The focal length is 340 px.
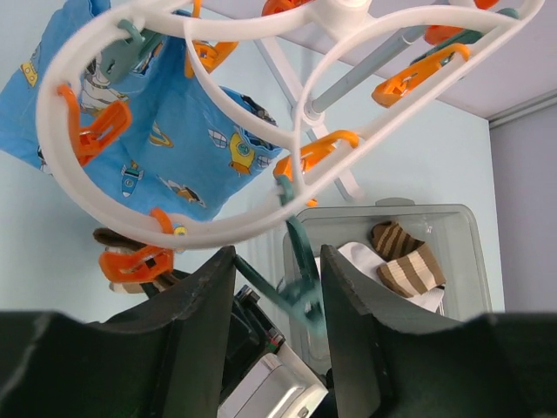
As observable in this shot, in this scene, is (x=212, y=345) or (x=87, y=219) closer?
(x=212, y=345)

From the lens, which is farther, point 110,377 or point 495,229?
point 495,229

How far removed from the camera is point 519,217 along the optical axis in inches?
33.86

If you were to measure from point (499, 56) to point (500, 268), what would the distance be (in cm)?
50.2

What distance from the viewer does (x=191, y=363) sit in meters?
0.079

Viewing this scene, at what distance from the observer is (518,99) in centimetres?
84.0

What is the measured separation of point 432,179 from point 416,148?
81 millimetres

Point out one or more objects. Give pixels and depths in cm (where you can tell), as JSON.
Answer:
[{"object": "hanger", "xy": [235, 225]}, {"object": "teal clip", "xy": [300, 292]}, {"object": "white sock", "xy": [357, 257]}, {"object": "bin", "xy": [470, 236], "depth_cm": 67.2}]

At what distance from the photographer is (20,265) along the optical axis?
38.0 cm

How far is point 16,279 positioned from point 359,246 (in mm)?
510

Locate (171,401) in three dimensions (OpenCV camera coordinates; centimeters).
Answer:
(-2.3, 4.0, 7.0)

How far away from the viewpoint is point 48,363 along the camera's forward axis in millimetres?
36

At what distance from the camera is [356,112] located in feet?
2.298

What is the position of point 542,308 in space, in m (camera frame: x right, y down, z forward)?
(0.625, 0.231, 0.793)

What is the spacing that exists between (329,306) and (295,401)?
72 mm

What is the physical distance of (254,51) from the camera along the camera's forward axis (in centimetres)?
61.1

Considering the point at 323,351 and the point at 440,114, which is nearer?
the point at 323,351

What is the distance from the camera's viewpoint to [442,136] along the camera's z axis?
0.819 meters
